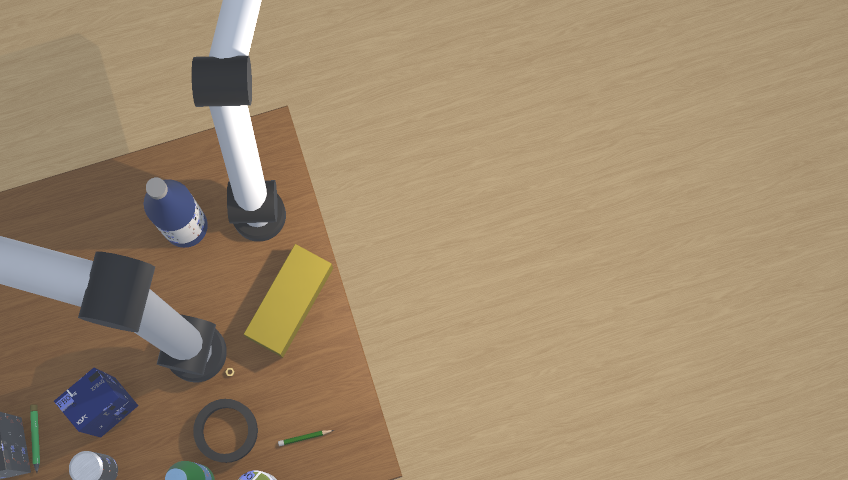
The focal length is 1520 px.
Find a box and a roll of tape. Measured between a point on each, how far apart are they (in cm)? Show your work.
Box: at (288, 300), depth ≈ 249.8 cm
Roll of tape: at (203, 419), depth ≈ 249.0 cm
Gap in the image plane ≈ 23.9 cm
Depth gap = 249.8 − 249.0 = 0.8 cm
Distance = √(gap in the image plane² + depth gap²) = √(23.9² + 0.8²) = 23.9 cm
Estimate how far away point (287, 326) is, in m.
2.49
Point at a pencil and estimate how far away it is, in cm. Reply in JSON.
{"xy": [303, 437], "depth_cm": 250.2}
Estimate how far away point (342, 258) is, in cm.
325.2
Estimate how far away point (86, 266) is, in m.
1.87
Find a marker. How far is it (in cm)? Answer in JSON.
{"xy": [35, 436], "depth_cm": 249.6}
